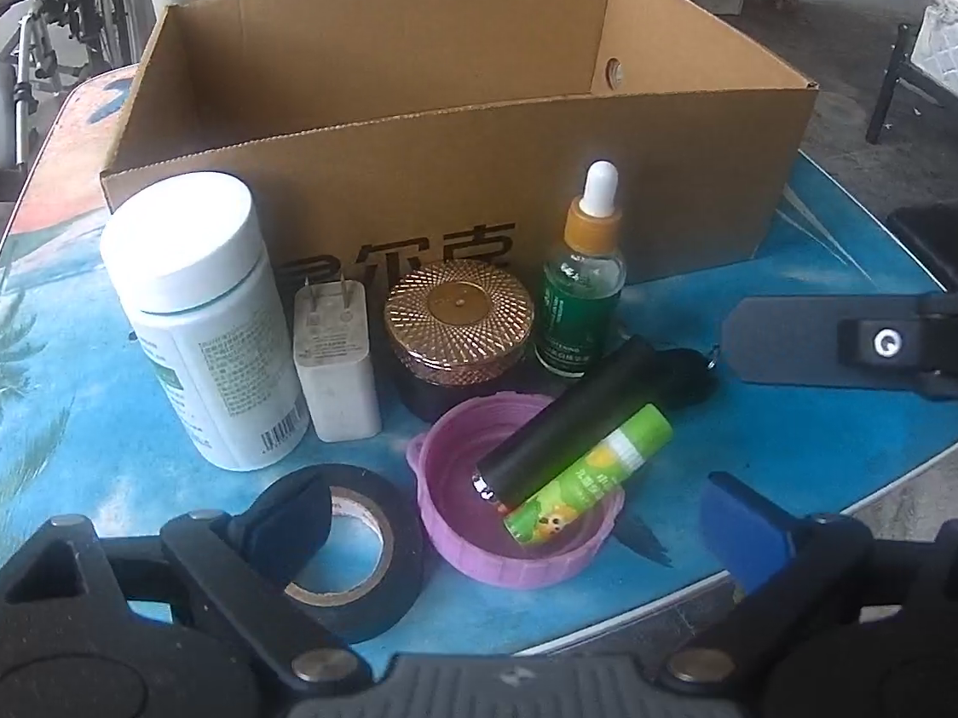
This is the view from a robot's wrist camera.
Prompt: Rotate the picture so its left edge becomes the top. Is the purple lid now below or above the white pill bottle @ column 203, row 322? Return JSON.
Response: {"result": "below"}

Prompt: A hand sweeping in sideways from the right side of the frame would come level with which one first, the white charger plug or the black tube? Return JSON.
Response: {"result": "the black tube"}

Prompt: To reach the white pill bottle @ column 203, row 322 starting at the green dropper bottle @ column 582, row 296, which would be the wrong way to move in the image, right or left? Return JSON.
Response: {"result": "right"}

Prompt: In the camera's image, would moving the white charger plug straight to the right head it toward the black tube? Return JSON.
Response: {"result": "yes"}

